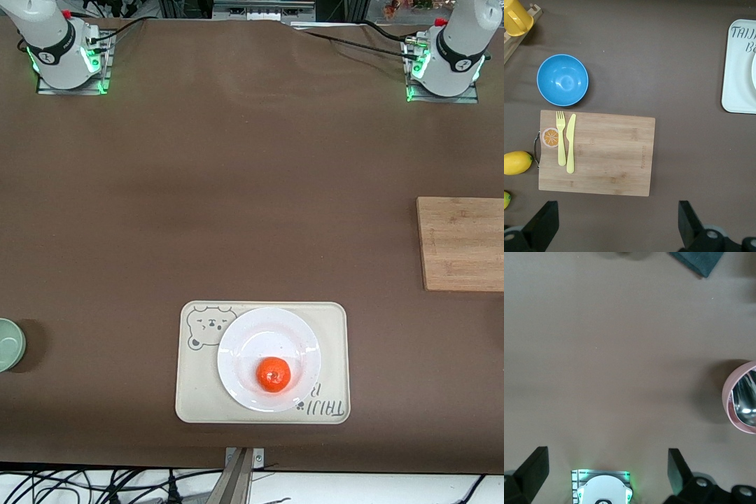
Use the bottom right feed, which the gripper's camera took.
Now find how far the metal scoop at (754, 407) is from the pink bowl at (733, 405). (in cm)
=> approx 4.8 centimetres
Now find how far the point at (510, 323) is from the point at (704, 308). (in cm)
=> approx 48.2 centimetres
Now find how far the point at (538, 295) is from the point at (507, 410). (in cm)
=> approx 33.6 centimetres
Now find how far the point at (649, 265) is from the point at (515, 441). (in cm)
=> approx 62.2 centimetres
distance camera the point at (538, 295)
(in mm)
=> About 477 millimetres from the camera.
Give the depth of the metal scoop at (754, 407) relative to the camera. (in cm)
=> About 52.8 centimetres from the camera.
